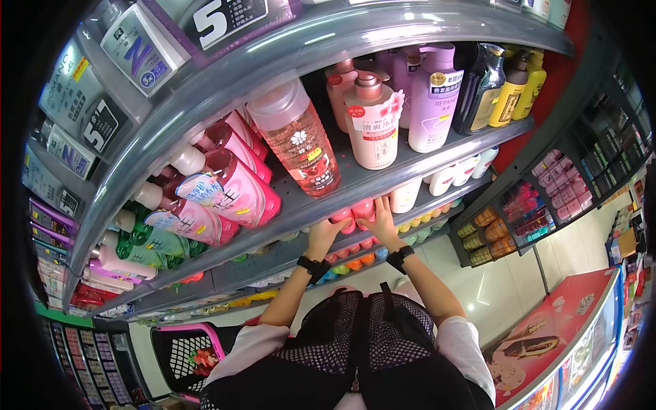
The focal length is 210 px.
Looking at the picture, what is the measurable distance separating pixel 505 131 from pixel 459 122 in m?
0.139

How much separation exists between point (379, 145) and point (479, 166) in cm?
49.0

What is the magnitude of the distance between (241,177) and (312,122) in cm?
11.7

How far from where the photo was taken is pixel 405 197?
573mm

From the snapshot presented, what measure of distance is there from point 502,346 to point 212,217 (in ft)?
5.381

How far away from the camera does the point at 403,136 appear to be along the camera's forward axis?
36.1 centimetres

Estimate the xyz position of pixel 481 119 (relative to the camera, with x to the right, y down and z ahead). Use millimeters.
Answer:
(274, -181, 313)

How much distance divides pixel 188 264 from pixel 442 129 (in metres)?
0.608

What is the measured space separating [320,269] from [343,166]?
25.2cm

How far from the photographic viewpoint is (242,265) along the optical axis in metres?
0.707

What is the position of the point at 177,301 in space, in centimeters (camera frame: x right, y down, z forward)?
(-85.2, 46.4, 76.9)

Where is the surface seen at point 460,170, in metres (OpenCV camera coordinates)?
(0.371, -0.128, 0.566)

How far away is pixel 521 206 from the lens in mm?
551

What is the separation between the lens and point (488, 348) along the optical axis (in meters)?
0.926

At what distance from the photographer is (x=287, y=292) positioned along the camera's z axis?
0.423 m

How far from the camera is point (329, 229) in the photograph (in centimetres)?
50.1

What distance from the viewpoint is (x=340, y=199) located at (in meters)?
0.372

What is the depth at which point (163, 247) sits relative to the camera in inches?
11.07
